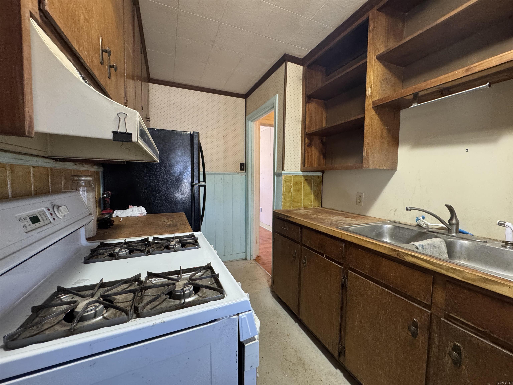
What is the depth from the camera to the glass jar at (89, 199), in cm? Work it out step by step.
Edges: (81, 175), (89, 237)
True size parallel to the image plane ≈ 32.4 cm
Size in the image = √((89 − 81)² + (237 − 175)²) = 63 px
Focal length ≈ 210 px
Depth = focal length × true size ÷ size in the image = 210 × 32.4 ÷ 63 = 108.0 cm
